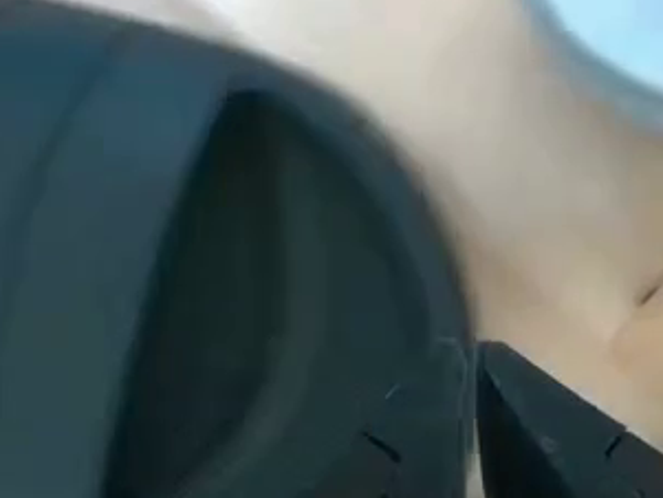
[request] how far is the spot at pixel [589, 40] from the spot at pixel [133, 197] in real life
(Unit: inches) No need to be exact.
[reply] 4 in
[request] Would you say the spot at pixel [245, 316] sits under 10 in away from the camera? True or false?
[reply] true
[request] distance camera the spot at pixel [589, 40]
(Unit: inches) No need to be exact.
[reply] 5 in
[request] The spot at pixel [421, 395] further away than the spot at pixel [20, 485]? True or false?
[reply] false
